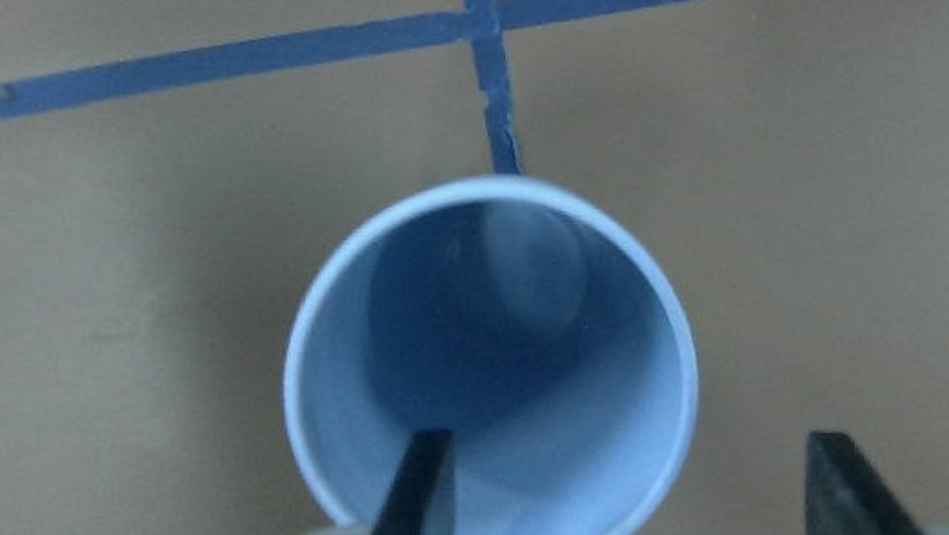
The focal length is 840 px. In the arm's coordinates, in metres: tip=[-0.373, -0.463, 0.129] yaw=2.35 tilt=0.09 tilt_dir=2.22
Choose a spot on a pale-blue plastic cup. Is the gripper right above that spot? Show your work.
Pale-blue plastic cup: at (493, 312)
Where the gripper would land: (566, 300)
Error right in the picture ≈ -0.023 m
Error up in the picture ≈ -0.004 m
Picture right, in the arm's axes = (cos(yaw), sin(yaw)) = (cos(2.35), sin(2.35)) = (-0.703, 0.711)
Picture up, in the arm's axes = (-sin(yaw), cos(yaw)) = (-0.711, -0.703)
Move = error right × picture right + error up × picture up = -0.023 × (-0.703, 0.711) + (-0.004) × (-0.711, -0.703) = (0.019, -0.014) m
New position = tip + move = (-0.373, -0.463) + (0.019, -0.014) = (-0.354, -0.477) m
Length of the move = √(0.019² + (-0.014)²) = 0.024 m
Lined up (within 0.02 m)? 0.024 ≥ 0.02, so no
